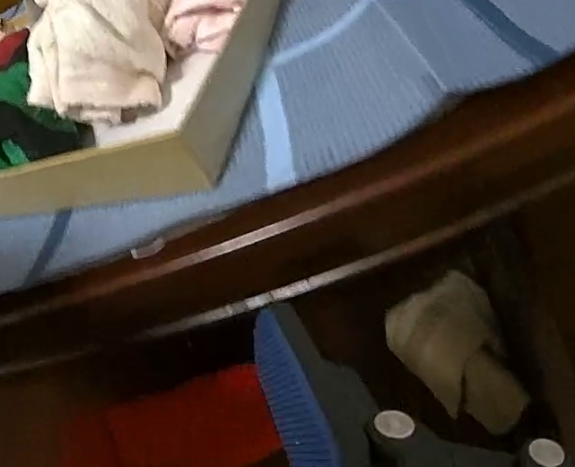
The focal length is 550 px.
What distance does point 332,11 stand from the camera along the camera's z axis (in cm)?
25.0

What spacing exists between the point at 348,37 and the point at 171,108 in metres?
0.088

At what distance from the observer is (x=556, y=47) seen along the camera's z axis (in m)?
0.163

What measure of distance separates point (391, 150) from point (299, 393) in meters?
0.103

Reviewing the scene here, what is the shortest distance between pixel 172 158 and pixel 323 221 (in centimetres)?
5.8

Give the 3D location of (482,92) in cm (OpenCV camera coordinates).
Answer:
(6.8, -4.4, 17.4)

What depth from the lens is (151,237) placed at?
0.634 ft

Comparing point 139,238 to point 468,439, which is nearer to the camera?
point 139,238

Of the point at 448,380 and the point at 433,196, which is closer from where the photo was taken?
the point at 433,196

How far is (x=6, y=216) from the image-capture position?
0.810 feet

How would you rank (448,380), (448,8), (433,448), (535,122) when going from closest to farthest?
(433,448)
(535,122)
(448,8)
(448,380)

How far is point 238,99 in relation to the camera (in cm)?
21.9

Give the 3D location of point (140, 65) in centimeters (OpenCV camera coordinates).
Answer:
(-6.7, -7.9, 24.2)

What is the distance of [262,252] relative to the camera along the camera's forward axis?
19.1cm

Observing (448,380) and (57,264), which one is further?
(448,380)

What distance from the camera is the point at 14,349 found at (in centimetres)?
21.5

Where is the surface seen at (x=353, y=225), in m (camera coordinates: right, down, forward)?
(0.023, -0.002, 0.187)

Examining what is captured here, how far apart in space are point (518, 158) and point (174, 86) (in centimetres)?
16.7

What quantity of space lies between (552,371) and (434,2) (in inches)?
5.96

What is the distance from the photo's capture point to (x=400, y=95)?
0.181 metres

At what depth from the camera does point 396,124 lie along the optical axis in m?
0.173

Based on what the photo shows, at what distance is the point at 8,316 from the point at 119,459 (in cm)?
12.1

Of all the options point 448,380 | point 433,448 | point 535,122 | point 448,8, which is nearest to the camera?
point 433,448
